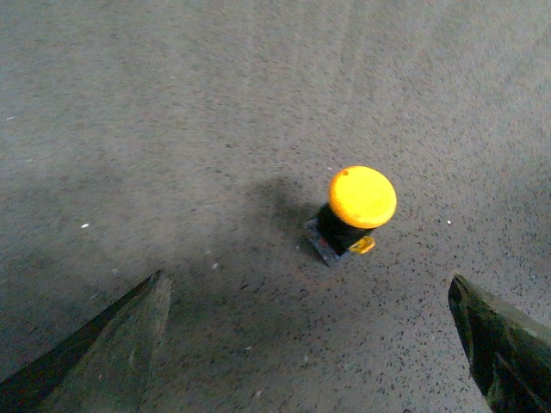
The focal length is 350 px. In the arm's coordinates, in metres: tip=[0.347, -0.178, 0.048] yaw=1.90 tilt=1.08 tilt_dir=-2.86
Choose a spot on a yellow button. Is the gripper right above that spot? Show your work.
Yellow button: pixel (362, 195)
Where the gripper would land: (269, 352)
Error right in the picture: about 0.040 m
Error up in the picture: about 0.065 m
Picture right, in the arm's axes = (cos(yaw), sin(yaw)) = (cos(1.90), sin(1.90)) = (-0.323, 0.946)
Picture up, in the arm's axes = (-sin(yaw), cos(yaw)) = (-0.946, -0.323)
Move = error right * picture right + error up * picture up = 0.040 * (-0.323, 0.946) + 0.065 * (-0.946, -0.323) = (-0.074, 0.017) m
New position = tip + move = (0.347, -0.178) + (-0.074, 0.017) = (0.273, -0.161) m
Length of the move = sqrt((-0.074)^2 + 0.017^2) = 0.076 m
Lined up (within 0.02 m)? 0.076 >= 0.02, so no
